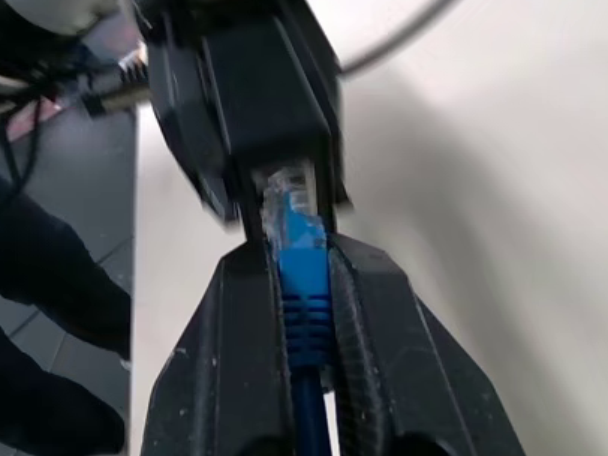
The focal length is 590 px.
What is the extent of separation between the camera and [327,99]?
0.127m

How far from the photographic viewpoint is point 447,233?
247 mm

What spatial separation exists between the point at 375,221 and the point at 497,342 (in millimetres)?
76

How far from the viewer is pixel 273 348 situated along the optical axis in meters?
0.067

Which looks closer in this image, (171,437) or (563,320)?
(171,437)

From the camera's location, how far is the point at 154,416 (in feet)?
0.211

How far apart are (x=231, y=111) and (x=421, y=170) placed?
0.557ft

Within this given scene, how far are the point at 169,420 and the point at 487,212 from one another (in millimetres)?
205

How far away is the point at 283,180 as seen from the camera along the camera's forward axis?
0.368 ft

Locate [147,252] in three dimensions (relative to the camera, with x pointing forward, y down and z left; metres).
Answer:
(0.316, 0.014, 0.085)

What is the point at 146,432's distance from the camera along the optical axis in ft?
0.208

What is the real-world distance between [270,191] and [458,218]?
15.4 centimetres

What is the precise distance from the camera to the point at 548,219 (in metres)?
0.235

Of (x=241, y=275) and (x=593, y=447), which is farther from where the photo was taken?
(x=593, y=447)

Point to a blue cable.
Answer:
(304, 294)

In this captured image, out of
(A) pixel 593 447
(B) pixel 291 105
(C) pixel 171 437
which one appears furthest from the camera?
(A) pixel 593 447

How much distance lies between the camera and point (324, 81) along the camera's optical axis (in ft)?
0.429

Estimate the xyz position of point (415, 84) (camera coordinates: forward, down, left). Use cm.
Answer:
(30.9, -7.4, -5.7)
